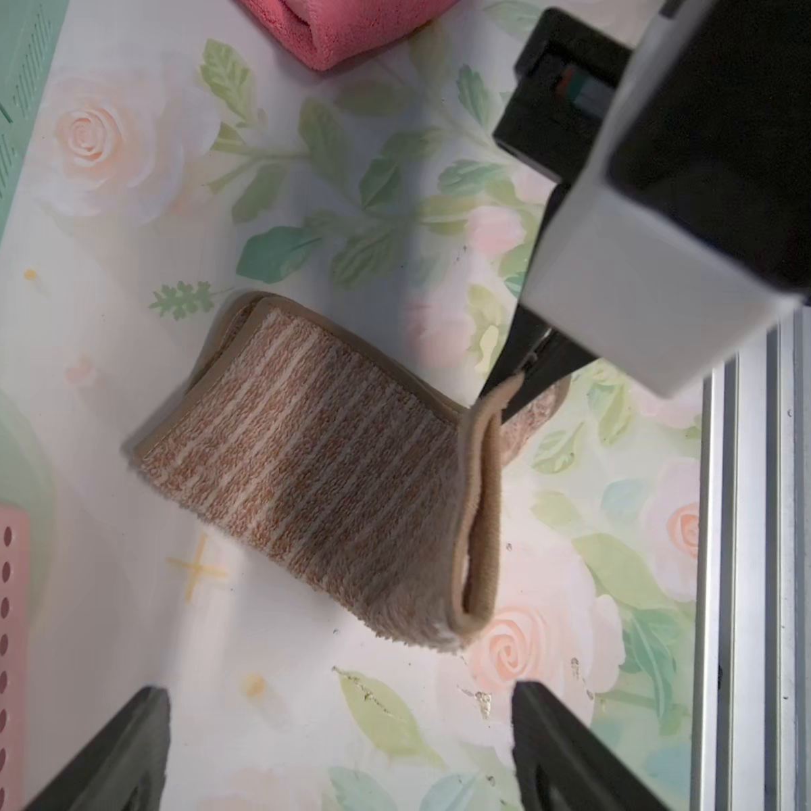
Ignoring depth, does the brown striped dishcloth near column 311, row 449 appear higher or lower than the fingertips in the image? Higher
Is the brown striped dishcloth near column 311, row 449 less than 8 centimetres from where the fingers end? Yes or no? No
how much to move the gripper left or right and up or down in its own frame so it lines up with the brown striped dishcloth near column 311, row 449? Left: 1.8 centimetres; down: 3.7 centimetres
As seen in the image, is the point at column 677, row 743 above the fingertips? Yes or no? No
